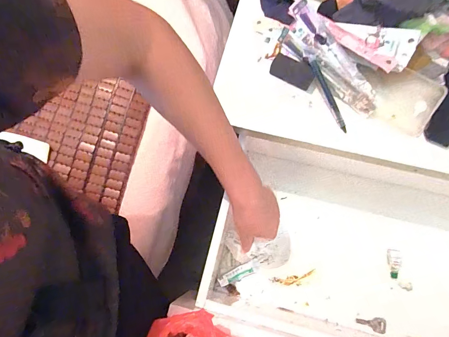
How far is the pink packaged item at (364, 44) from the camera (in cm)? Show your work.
Opposite edges: (320, 21), (421, 35)
True span parallel to the image plane ≈ 14.5 cm
Apparent span = √((421 − 320)² + (35 − 21)²) = 102 px
Focal length ≈ 310 px
Depth = focal length × true span / apparent span = 310 × 14.5 / 102 = 44.1 cm
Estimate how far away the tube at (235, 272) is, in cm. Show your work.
Opposite edges: (218, 284), (258, 263)
True span parallel to the image plane ≈ 8.2 cm
Apparent span = √((258 − 218)² + (284 − 263)²) = 45 px
Depth = focal length × true span / apparent span = 310 × 8.2 / 45 = 56.5 cm
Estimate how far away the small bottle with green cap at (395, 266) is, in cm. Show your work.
Opposite edges: (393, 249), (395, 279)
True span parallel to the image plane ≈ 5.4 cm
Apparent span = √((395 − 393)² + (279 − 249)²) = 30 px
Depth = focal length × true span / apparent span = 310 × 5.4 / 30 = 55.8 cm
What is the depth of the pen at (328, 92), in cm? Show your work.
Opposite edges: (310, 60), (345, 133)
True span parallel to the image plane ≈ 11.8 cm
Apparent span = √((345 − 310)² + (133 − 60)²) = 81 px
Depth = focal length × true span / apparent span = 310 × 11.8 / 81 = 45.2 cm
